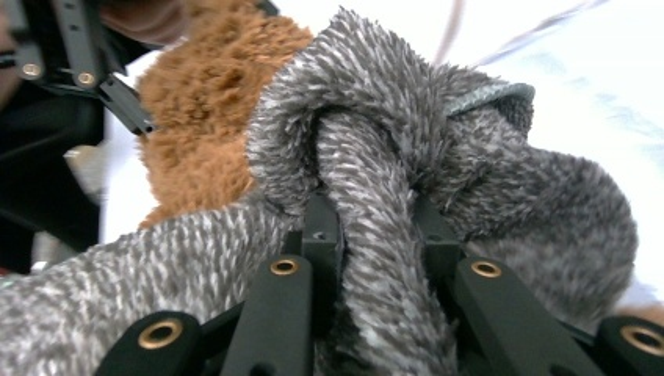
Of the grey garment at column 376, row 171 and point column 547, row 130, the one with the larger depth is point column 547, row 130.
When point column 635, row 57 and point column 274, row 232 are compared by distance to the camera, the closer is point column 274, row 232.
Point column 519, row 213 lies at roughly 9.8 cm from the camera.
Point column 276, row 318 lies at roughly 5.6 cm from the camera.
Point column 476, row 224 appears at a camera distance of 10.2 cm.
